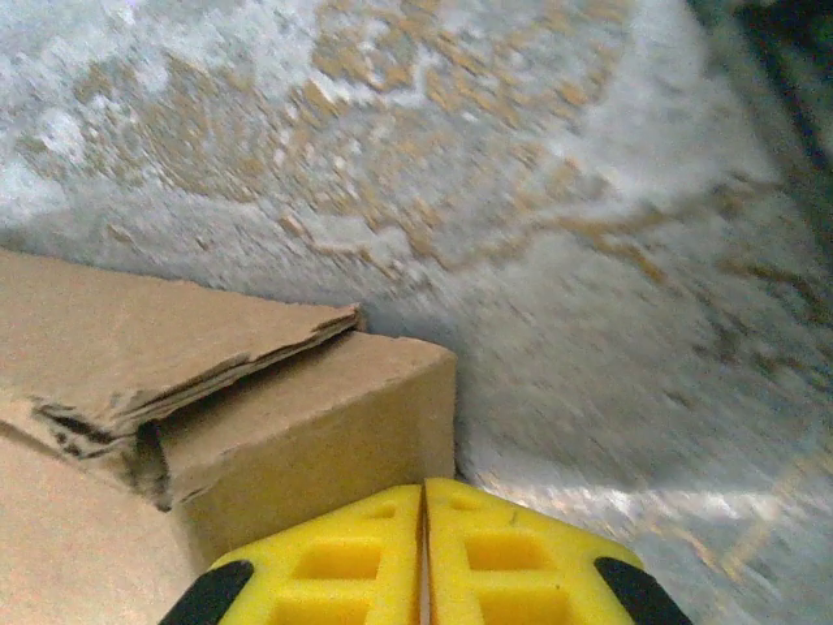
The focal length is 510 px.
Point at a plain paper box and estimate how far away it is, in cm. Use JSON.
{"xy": [273, 452], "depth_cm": 7.2}
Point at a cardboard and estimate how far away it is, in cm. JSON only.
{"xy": [108, 350], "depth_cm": 8.4}
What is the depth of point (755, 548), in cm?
8.3
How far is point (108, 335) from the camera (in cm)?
9.1
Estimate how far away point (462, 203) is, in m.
0.084
